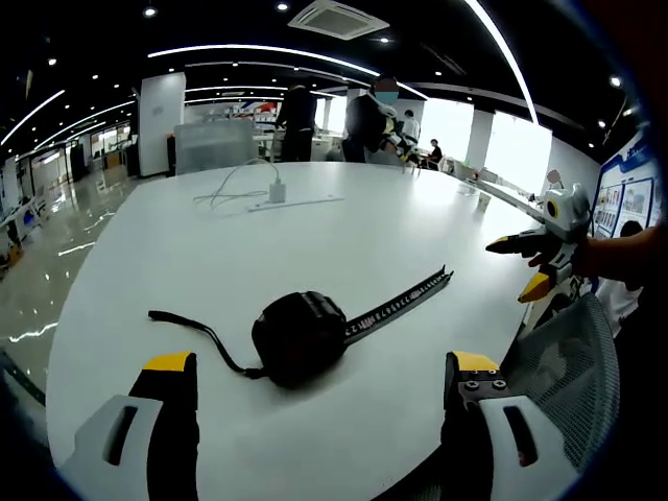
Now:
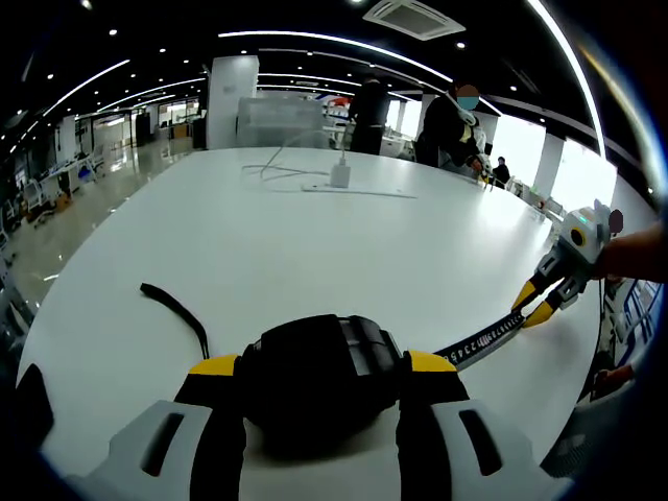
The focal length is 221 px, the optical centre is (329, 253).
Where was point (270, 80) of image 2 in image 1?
[197, 95]
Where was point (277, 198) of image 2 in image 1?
[230, 222]
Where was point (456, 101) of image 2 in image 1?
[376, 98]
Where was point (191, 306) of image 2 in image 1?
[195, 319]
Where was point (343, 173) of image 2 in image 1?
[280, 190]
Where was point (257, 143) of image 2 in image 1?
[192, 165]
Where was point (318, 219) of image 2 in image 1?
[268, 234]
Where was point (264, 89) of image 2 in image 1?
[191, 104]
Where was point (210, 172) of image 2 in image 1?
[163, 205]
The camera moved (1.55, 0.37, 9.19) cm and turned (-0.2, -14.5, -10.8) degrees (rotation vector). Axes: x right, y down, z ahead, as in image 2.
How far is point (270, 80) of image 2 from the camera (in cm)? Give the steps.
Same point in image 1: (197, 95)
Lens distortion: too large to triangulate
Estimated depth: about 459.1 cm
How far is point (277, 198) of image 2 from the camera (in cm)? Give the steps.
Same point in image 1: (230, 222)
Lens distortion: too large to triangulate
Estimated depth: about 41.2 cm
